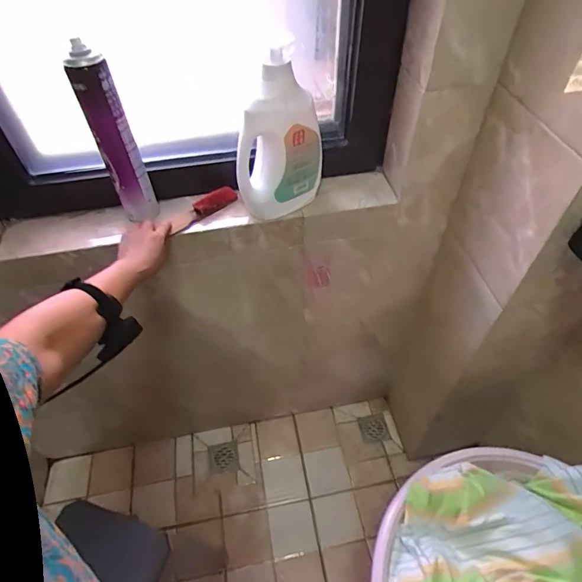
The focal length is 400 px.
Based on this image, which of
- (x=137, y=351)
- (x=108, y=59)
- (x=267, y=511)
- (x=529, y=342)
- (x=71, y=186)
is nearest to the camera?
(x=108, y=59)

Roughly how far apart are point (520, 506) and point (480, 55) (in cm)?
78.5

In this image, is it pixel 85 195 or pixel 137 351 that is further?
pixel 137 351

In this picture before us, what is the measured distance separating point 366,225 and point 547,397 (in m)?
0.661

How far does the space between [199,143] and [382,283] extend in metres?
0.536

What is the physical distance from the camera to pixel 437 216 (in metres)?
0.876

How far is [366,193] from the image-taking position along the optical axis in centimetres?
83.3

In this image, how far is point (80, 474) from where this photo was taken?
4.572 feet

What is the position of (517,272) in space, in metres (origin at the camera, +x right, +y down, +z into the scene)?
(0.390, -0.032, 0.691)

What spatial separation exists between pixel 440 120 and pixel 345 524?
120.5 centimetres

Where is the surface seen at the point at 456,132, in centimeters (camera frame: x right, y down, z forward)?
(30.4, -29.1, 73.7)

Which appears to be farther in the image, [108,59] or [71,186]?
[71,186]

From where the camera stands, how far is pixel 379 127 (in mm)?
844

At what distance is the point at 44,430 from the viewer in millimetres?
1226

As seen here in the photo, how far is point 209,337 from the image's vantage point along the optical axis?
1.046m

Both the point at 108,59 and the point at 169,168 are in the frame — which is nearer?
the point at 108,59

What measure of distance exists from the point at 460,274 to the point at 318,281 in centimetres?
32.2

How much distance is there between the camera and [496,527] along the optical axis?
2.349 feet

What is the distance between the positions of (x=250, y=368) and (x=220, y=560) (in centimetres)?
57.6

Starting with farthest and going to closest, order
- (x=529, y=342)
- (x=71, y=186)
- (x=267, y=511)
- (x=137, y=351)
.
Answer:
(x=267, y=511) → (x=137, y=351) → (x=529, y=342) → (x=71, y=186)

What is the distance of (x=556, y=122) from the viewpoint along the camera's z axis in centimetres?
57.9

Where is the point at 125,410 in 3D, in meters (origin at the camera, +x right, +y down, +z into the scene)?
(-0.507, 0.367, 1.229)

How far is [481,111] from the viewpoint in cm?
70.2
